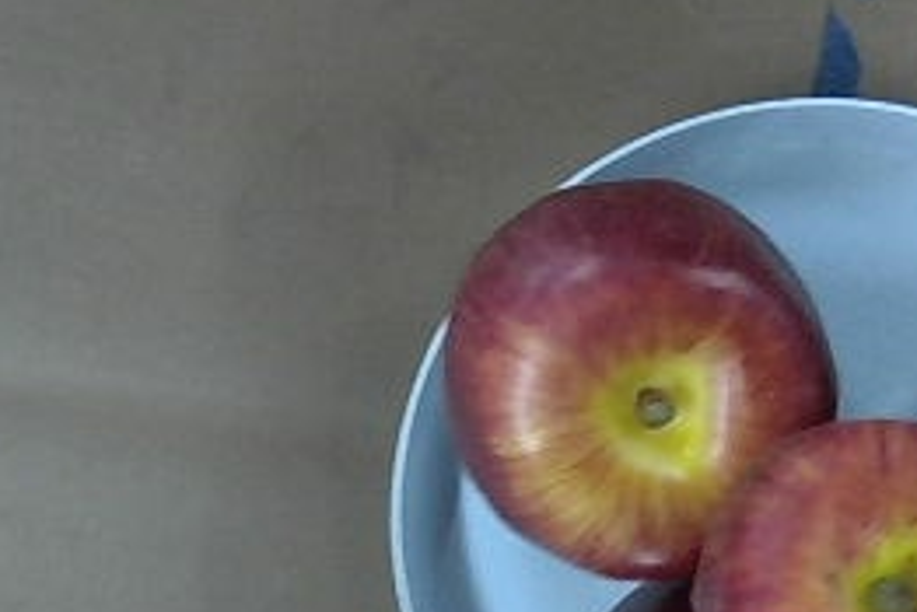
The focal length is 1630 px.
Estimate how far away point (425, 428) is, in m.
0.35
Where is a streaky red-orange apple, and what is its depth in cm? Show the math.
Location: (635, 344)
Opposite edges: (494, 510), (750, 222)
Span in the image = sqrt((750 - 494)^2 + (510 - 222)^2) = 385 px
Real span ≈ 7.2 cm
Depth = focal length * real span / span in the image = 1630 * 7.2 / 385 = 30.5 cm
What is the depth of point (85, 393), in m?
0.36
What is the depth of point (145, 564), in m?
0.37
